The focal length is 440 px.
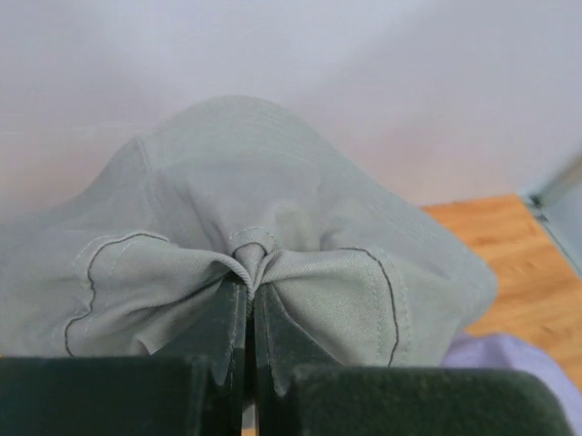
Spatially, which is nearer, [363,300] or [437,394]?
[437,394]

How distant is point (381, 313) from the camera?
141 millimetres

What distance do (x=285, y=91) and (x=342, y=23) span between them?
0.285 ft

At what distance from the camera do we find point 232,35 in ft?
1.284

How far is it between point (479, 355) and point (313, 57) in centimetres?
31.7

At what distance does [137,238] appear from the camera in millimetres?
141

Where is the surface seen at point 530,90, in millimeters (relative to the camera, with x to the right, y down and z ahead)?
(326, -174, 637)

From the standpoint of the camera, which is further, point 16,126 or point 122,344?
point 16,126

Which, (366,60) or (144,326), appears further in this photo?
(366,60)

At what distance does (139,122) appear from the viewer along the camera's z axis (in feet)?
1.416

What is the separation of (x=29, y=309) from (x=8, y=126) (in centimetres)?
31.1

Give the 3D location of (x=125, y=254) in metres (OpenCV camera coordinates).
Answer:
(-0.052, 0.012, 0.136)

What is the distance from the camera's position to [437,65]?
20.68 inches

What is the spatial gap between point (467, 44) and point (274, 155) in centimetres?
42.9

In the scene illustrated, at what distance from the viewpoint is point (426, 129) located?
2.047 feet

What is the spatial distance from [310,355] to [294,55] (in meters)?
0.399

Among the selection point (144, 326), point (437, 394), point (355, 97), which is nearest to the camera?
point (437, 394)

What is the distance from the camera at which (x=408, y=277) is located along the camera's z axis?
0.488ft

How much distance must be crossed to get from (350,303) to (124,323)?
72mm

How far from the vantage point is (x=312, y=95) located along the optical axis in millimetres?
490

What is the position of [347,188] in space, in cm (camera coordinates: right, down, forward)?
(2.2, -1.2, 17.9)

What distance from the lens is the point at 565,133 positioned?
2.585ft

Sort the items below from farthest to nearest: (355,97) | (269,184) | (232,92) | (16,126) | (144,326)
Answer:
(355,97) → (232,92) → (16,126) → (269,184) → (144,326)
